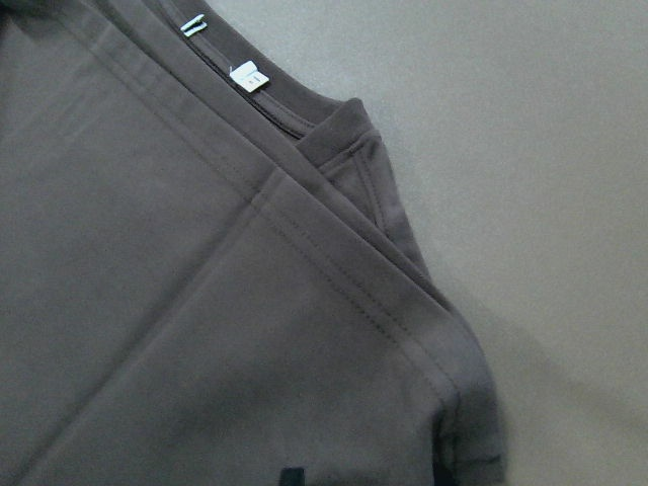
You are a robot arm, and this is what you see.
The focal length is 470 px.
What's the distance to point [244, 114] from the camera position? Tell me briefly. Roughly 22.4 cm from the viewpoint.
whether point [437, 381] is farther from the viewer than point [267, 123] No.
Is point [44, 471] less than 40 cm out from the lens? Yes.
Which is closer to where the photo was taken from, point [568, 409] or point [128, 219]? Tell me briefly. The closer one is point [568, 409].
Estimate how far from the lens point [595, 268] is. Tell me briefly. About 16.6 cm.
Checking: how far is point [244, 114] from point [128, 219]? Tell me briefly. Approximately 7.5 cm.
